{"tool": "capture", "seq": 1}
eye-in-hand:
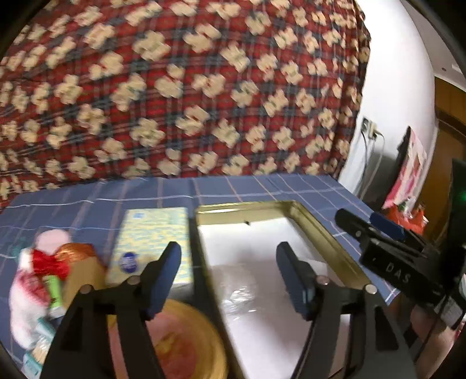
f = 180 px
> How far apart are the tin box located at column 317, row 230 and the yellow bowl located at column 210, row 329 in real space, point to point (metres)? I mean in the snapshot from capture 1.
~0.234 metres.
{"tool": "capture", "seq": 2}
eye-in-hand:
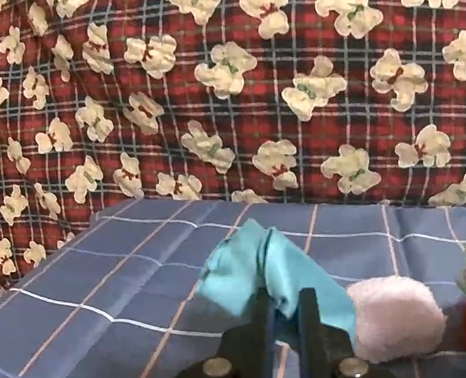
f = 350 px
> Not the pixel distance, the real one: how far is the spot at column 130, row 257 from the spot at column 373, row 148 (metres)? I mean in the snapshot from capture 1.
~1.028 metres.
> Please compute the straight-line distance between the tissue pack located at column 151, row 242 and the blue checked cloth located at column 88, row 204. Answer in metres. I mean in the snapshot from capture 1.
~0.246 metres.
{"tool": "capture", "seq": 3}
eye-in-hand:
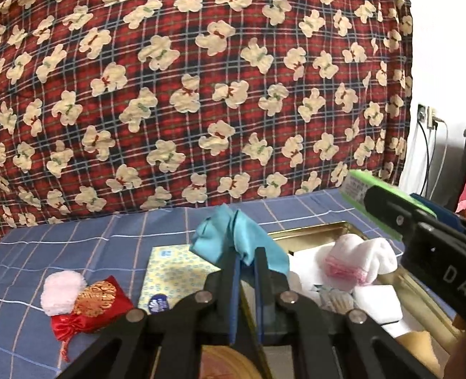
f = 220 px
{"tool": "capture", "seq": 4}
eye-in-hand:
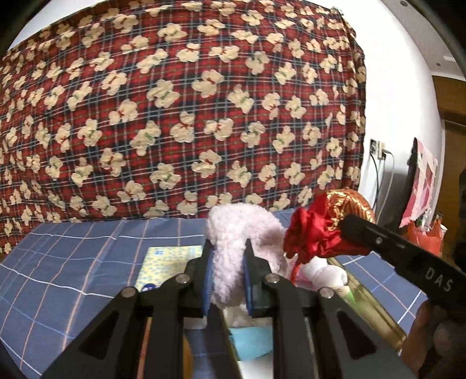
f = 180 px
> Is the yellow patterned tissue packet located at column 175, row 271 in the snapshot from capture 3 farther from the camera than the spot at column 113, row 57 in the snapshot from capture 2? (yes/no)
No.
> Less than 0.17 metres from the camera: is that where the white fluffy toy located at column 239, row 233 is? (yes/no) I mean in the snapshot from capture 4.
Yes.
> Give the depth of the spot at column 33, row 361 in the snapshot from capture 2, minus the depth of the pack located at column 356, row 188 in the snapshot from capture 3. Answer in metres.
0.065 metres.
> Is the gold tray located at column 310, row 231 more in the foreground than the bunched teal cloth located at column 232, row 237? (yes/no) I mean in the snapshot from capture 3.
No.
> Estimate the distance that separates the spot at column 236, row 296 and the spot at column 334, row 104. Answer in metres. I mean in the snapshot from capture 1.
~0.661 metres.
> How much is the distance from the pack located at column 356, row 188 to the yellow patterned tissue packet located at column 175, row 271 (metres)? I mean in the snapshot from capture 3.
~0.198 metres.
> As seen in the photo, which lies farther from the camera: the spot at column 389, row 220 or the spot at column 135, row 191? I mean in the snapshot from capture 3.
The spot at column 135, row 191.
